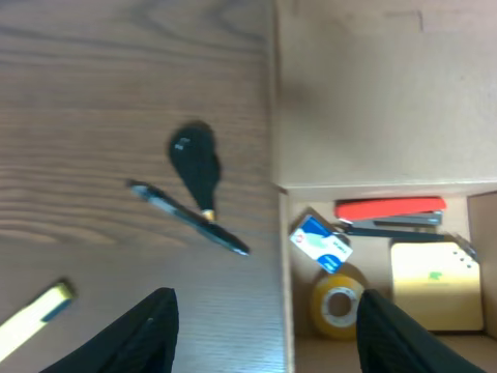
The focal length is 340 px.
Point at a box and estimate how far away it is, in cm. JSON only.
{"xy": [433, 98], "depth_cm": 24.2}
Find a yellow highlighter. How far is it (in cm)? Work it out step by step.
Location: (26, 322)
Edges: (9, 318), (26, 339)
Size in pixels = √((26 - 9)² + (339 - 318)²) = 27 px
Physical size ≈ 2.6 cm
Depth = focal length · physical size / size in pixels = 340 · 2.6 / 27 = 32.7 cm
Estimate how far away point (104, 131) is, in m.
0.355
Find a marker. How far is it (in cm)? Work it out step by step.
Location: (145, 191)
Edges: (127, 180), (249, 252)
Size in pixels = √((249 - 127)² + (252 - 180)²) = 142 px
Physical size ≈ 14.5 cm
Depth = focal length · physical size / size in pixels = 340 · 14.5 / 142 = 34.7 cm
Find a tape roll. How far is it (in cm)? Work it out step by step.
Location: (337, 325)
Edges: (330, 336), (341, 275)
Size in pixels = √((341 - 330)² + (336 - 275)²) = 62 px
Physical size ≈ 5.6 cm
Depth = focal length · physical size / size in pixels = 340 · 5.6 / 62 = 30.7 cm
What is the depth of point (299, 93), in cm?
24.2
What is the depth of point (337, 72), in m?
0.245
